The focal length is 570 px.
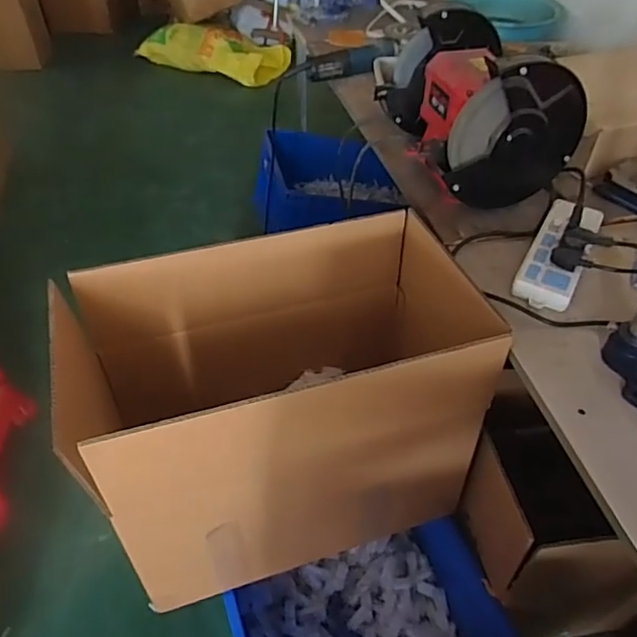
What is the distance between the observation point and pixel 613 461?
0.62m

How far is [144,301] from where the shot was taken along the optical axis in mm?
878

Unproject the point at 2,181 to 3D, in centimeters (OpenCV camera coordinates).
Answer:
(-131.8, -57.4, 239.3)

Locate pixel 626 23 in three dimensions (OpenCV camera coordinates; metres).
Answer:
(0.656, -0.628, 1.222)

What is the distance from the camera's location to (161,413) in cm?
102.3

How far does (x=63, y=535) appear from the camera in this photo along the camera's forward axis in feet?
3.94

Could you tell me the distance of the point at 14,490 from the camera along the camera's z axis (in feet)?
4.15

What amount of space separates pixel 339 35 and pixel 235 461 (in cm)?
138.9

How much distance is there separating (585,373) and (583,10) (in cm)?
109.4

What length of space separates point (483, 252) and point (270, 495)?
488mm

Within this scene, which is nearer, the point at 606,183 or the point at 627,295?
the point at 627,295

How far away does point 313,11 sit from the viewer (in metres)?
1.70

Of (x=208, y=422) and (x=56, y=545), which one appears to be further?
(x=56, y=545)

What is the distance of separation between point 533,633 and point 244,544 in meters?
0.74

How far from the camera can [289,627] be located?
1.11 m

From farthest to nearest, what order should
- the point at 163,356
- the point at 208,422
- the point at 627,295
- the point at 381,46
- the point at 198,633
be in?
the point at 381,46 → the point at 198,633 → the point at 163,356 → the point at 627,295 → the point at 208,422

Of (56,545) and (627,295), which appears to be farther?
(56,545)

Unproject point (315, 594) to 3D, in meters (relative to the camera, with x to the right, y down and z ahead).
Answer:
(-0.006, 0.542, 1.125)

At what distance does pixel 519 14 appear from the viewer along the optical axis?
1550mm

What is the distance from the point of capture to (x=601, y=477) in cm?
60.8

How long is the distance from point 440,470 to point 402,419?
8.89 inches

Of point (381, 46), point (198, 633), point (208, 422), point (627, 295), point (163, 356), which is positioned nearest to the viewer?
point (208, 422)

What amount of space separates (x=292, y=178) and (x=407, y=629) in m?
1.45
